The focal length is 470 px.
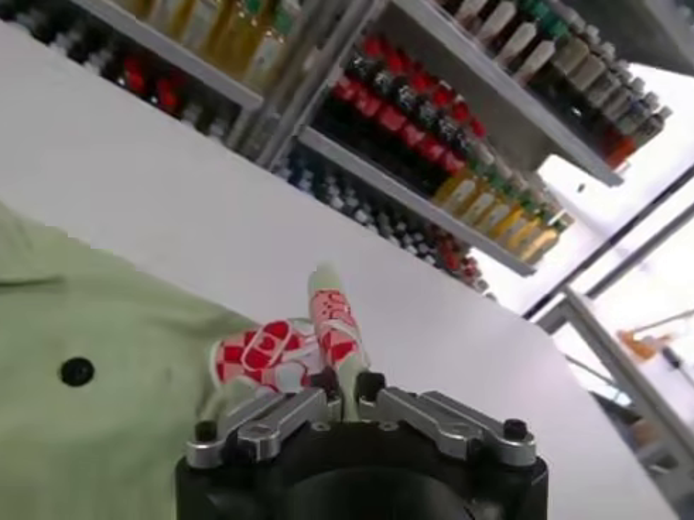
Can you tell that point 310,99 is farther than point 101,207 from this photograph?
Yes

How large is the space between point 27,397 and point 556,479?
473mm

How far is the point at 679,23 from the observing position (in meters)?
1.170

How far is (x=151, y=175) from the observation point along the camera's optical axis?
0.402 m

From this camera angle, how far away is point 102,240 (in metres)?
0.307

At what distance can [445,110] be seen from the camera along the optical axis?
3.921 feet

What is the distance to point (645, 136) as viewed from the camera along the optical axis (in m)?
1.323

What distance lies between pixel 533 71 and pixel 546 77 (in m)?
0.053

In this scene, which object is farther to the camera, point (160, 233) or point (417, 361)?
point (417, 361)

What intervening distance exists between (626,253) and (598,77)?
1.118 meters

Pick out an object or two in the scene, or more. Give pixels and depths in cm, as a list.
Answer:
- shirt (36,396): 20.6 cm

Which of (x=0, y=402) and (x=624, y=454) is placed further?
(x=624, y=454)

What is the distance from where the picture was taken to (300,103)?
955mm

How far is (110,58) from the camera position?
3.358 ft

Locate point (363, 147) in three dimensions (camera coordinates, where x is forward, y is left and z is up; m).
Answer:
(1.179, -0.039, 0.281)

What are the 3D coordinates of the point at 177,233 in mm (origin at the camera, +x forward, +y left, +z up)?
(366, 137, 21)

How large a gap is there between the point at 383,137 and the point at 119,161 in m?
0.858

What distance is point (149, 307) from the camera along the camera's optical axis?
290 mm
